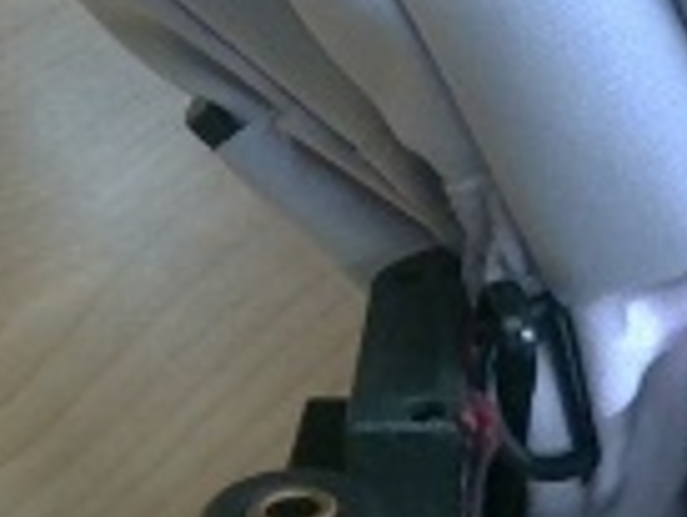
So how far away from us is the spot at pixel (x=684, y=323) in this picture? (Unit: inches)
3.3
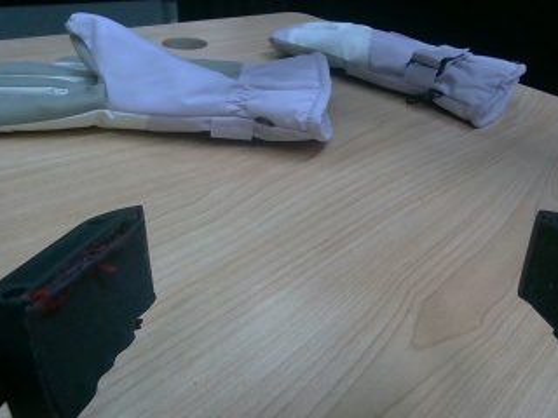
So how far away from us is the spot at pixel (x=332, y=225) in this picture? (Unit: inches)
7.8
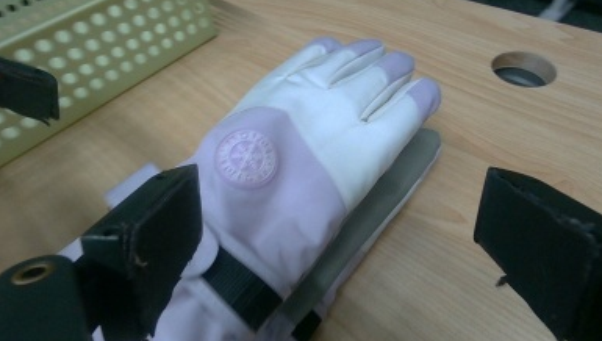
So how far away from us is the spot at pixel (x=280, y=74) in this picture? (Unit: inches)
8.1
